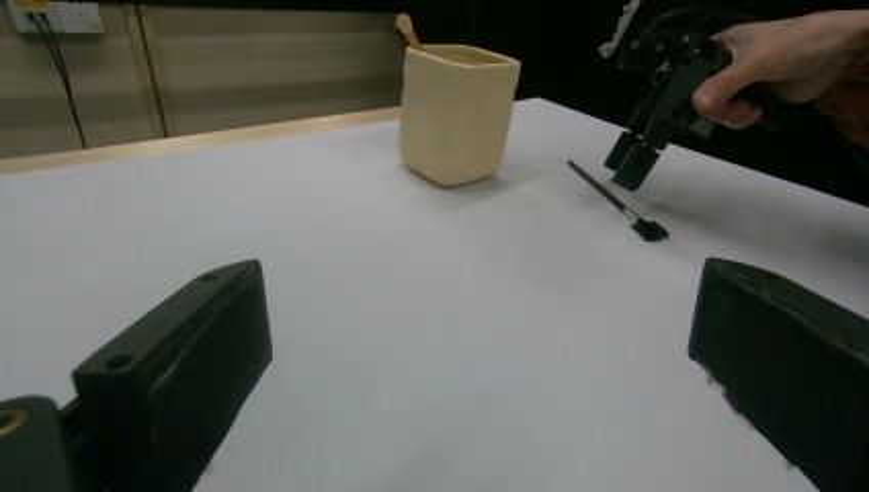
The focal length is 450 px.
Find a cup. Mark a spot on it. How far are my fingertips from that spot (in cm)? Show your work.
Where the fingertips would meet: at (475, 271), depth ~ 11.2 cm
Cup: at (460, 76), depth ~ 35.2 cm
Ahead = object depth - fingertip depth = 35.2 - 11.2 = 24.0 cm
Right of the fingertips ~ 1.1 cm
Down from the fingertips ~ -14.1 cm
Distance = sqrt(ahead**2 + right**2 + down**2) = sqrt(24.0**2 + 1.1**2 + (-14.1)**2) = 27.9 cm
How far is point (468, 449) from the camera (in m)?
0.194
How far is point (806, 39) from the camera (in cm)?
32.7
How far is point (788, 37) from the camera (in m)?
0.331
